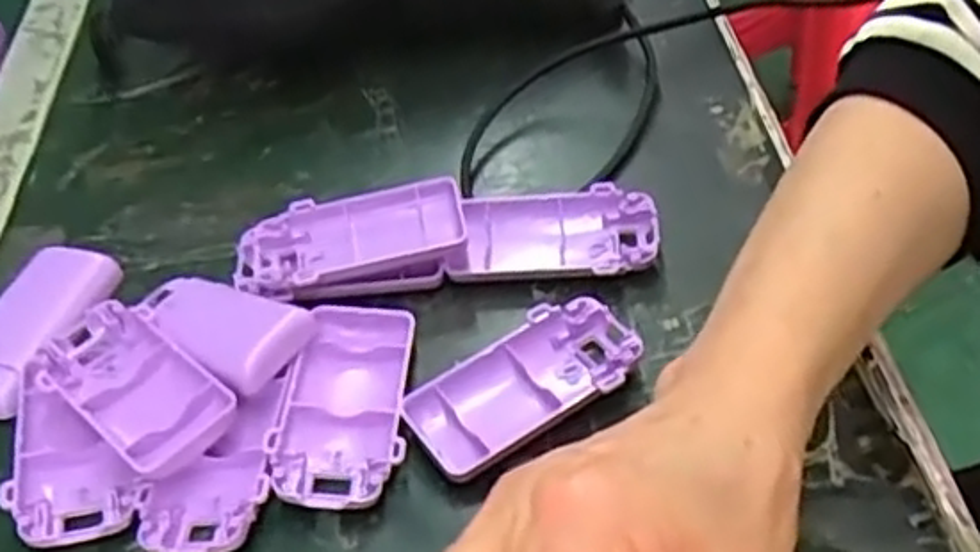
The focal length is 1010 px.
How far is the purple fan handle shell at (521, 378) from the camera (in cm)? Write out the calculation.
Endpoints: (420, 442), (618, 319)
Actual span ≈ 9.1 cm
Span in the image = √((618 − 420)² + (442 − 319)²) = 233 px
Distance = focal length × actual span / span in the image = 1010 × 9.1 / 233 = 39.4 cm
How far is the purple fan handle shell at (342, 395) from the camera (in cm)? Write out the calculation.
Endpoints: (347, 306), (329, 510)
Actual span ≈ 8.0 cm
Span in the image = √((347 − 329)² + (510 − 306)²) = 205 px
Distance = focal length × actual span / span in the image = 1010 × 8.0 / 205 = 39.4 cm
